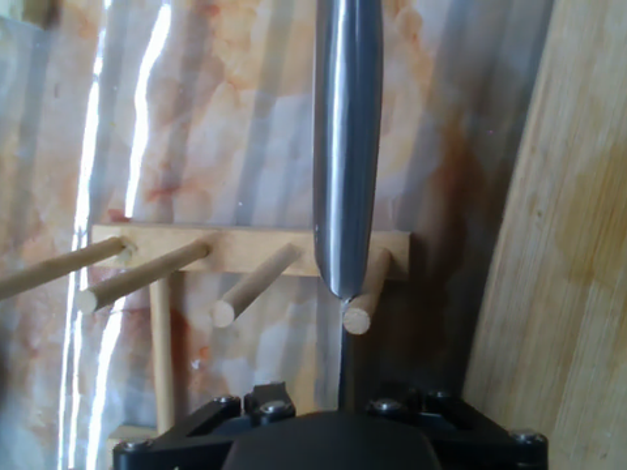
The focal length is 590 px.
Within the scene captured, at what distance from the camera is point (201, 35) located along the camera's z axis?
286 mm

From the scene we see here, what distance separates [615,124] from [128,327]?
25.4 centimetres

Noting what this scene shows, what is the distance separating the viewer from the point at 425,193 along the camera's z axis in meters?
0.275

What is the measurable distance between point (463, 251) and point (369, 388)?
0.084m

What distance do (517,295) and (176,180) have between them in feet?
0.568

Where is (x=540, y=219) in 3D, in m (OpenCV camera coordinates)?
(0.098, -0.006, 0.250)

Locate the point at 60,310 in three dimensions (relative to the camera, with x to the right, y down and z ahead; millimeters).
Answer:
(-135, 40, 325)

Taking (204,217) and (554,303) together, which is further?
(204,217)

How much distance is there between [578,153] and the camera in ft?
0.797

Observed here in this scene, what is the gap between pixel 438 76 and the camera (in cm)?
26.6

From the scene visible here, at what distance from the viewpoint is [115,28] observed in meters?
0.294

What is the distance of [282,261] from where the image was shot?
0.843ft

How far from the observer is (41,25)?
30.1cm

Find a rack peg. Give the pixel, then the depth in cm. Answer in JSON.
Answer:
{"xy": [365, 303], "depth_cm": 18.9}

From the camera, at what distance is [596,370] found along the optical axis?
0.837ft

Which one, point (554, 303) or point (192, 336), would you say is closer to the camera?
point (554, 303)

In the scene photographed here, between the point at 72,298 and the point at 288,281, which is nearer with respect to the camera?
the point at 288,281

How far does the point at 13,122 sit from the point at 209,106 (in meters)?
0.106
